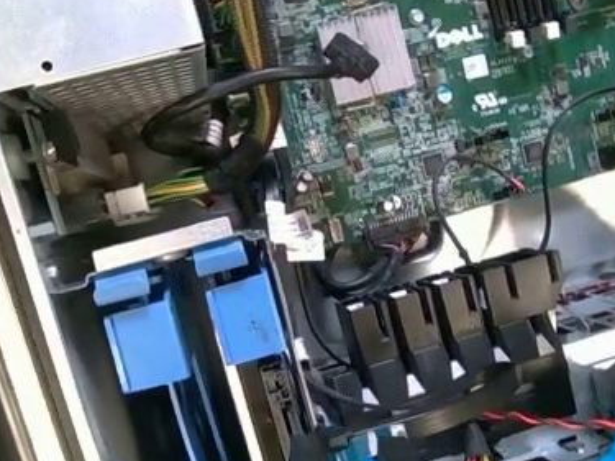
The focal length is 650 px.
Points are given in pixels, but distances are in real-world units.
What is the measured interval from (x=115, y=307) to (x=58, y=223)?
0.108ft

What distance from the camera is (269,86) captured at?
0.268 m

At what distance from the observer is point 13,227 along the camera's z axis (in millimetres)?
184

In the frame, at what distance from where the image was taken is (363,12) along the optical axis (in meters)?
0.340

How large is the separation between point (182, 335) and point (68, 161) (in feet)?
0.238

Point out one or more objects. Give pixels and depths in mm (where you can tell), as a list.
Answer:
- disk [246,320]: 207 mm
- thin red wire [538,420]

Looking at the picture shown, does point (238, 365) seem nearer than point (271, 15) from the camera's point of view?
Yes

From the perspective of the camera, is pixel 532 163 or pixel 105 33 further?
pixel 532 163

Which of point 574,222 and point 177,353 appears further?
point 574,222

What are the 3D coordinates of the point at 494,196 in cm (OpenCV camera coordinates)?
(10.4, -1.9, 36.4)

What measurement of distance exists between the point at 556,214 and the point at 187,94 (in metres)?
0.234

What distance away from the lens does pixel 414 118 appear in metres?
0.358

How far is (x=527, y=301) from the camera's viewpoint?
0.945 ft

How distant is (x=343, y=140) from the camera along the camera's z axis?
352 millimetres

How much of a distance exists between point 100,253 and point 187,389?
0.067 m

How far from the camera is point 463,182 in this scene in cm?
36.3

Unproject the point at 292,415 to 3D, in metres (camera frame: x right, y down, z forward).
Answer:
(-0.005, 0.063, 0.216)

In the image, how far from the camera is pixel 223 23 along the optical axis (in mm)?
313
